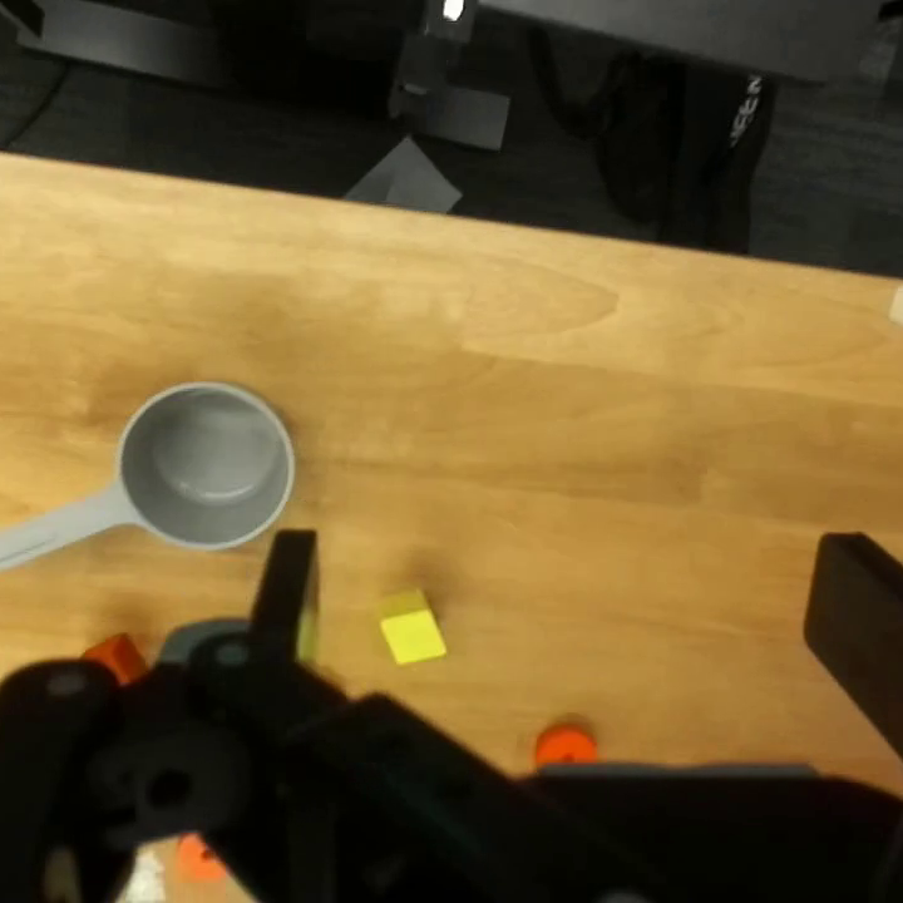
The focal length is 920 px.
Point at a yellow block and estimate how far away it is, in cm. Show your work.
Position in the image: (411, 627)
Edges: (395, 594), (422, 661)
Apparent span = √((422 − 395)² + (661 − 594)²) = 72 px
True span ≈ 4.0 cm
Distance = focal length × true span / apparent span = 920 × 4.0 / 72 = 51.1 cm
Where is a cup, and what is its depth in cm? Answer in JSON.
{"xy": [207, 453], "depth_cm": 50.8}
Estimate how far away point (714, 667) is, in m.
0.568
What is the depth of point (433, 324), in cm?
50.4
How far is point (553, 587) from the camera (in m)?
0.546
